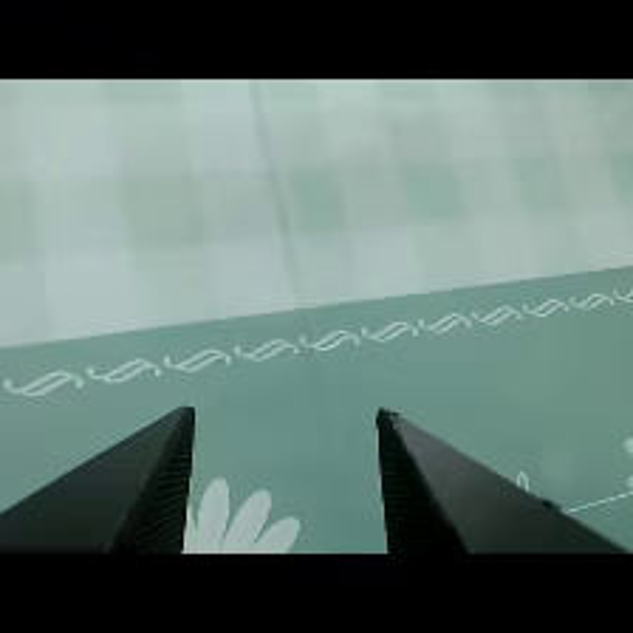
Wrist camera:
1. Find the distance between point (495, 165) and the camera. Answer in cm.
41.0 cm or so.
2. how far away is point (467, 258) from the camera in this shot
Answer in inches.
15.2 in from the camera.
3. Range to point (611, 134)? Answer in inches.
Its depth is about 17.6 in.
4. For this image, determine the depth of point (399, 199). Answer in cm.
38.2 cm from the camera.
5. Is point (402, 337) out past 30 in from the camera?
No
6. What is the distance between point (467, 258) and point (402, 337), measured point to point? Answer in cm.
Estimated: 6.6 cm.
